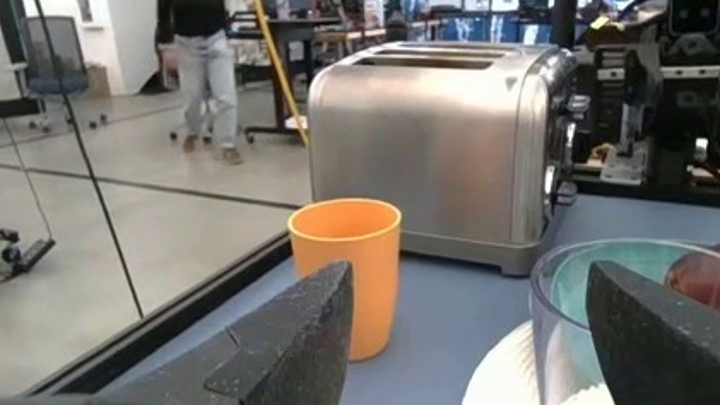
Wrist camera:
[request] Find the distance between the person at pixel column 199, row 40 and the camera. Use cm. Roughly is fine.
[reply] It's 387cm away.
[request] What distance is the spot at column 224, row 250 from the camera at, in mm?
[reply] I'd estimate 2752mm.
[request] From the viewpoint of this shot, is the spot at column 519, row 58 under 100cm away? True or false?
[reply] True.
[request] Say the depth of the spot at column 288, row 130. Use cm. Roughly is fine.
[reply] Somewhere near 476cm.
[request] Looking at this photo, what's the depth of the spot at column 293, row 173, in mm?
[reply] Around 3861mm.
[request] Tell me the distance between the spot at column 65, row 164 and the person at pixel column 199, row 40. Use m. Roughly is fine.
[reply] Roughly 1.43m.
